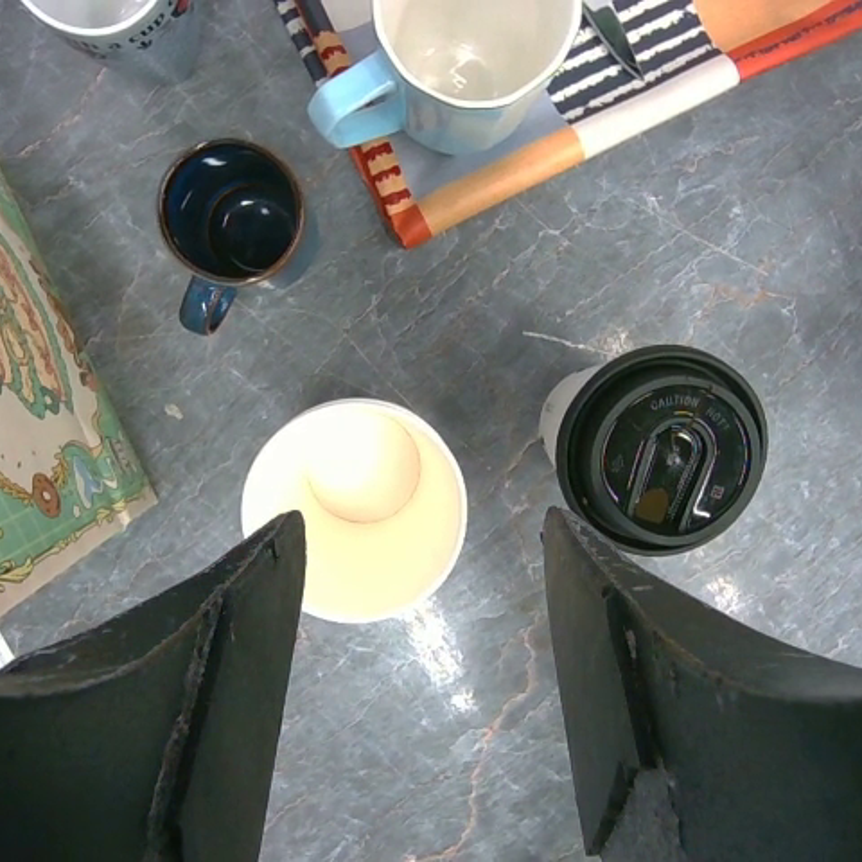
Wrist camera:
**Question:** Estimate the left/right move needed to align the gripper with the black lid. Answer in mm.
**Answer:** right: 96

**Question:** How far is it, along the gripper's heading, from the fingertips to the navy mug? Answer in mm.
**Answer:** 241

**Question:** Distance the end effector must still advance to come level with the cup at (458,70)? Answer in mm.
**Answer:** 302

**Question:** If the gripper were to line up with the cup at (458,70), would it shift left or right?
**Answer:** right

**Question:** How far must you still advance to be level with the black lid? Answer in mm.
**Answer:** 96

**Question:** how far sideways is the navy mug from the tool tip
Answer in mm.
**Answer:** left: 101

